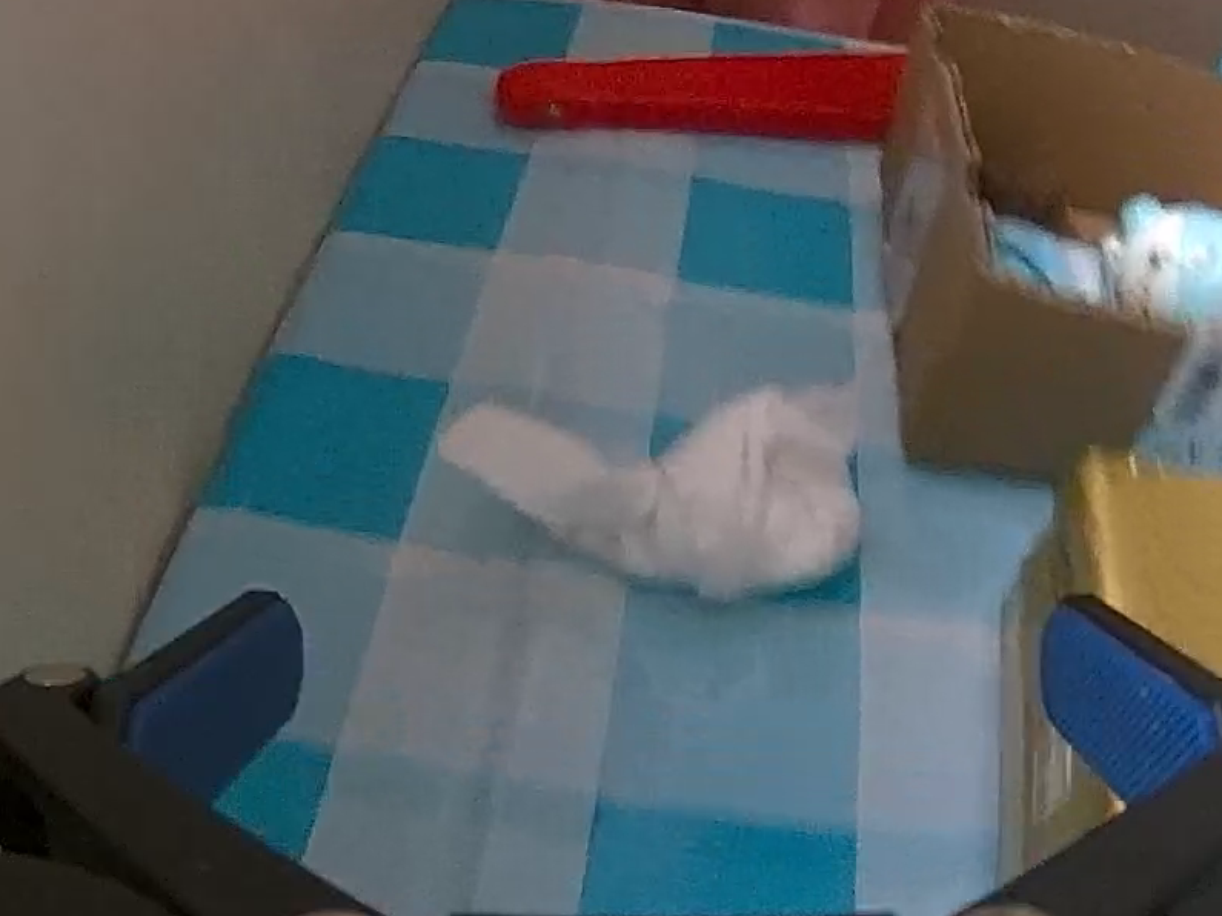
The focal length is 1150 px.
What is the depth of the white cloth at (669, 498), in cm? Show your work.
True size: about 7.7 cm
Edge pixels: (517, 508), (852, 487)
Size in the image = sqrt((852 - 517)^2 + (508 - 487)^2) = 336 px
Depth = focal length * true size / size in the image = 1150 * 7.7 / 336 = 26.4 cm
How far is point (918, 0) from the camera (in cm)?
65.4
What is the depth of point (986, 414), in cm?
28.1
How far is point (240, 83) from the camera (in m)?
0.261
